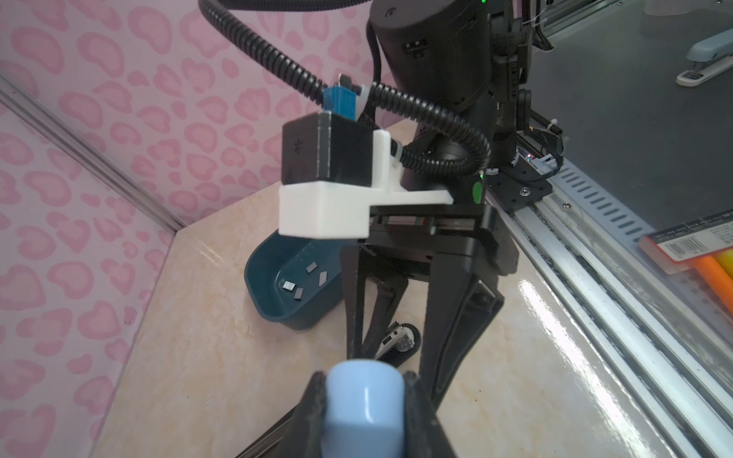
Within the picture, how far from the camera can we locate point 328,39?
23.62 inches

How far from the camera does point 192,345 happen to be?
0.488 metres

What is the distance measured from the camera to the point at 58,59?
0.520m

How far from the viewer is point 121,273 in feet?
2.006

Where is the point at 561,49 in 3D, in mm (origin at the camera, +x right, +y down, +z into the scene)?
(419, -360, 603)

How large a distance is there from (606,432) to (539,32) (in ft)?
2.364

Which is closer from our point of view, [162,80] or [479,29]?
[479,29]

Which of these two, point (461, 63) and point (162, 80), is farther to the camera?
point (162, 80)

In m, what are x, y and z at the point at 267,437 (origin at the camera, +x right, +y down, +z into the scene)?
(-0.115, 0.227, 0.322)

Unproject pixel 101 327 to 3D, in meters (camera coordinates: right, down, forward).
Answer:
(-0.520, 0.180, 0.537)

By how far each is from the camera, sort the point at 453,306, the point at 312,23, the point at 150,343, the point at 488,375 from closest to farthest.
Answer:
the point at 453,306
the point at 488,375
the point at 150,343
the point at 312,23

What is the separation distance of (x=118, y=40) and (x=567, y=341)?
0.851 metres

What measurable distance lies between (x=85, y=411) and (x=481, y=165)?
2.319ft

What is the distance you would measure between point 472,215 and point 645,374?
27.2 centimetres

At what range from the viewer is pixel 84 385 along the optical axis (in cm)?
47.9

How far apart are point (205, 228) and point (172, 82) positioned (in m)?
0.317

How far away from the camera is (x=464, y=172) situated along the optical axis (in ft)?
0.525

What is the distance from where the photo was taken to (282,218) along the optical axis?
0.359 feet

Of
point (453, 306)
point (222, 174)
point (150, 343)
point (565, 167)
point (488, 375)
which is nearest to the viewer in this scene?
point (453, 306)

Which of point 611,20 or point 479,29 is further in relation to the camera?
point 611,20

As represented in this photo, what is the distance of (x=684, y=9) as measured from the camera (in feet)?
1.697

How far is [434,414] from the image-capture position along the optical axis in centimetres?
7.4

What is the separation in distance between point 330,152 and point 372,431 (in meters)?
0.080
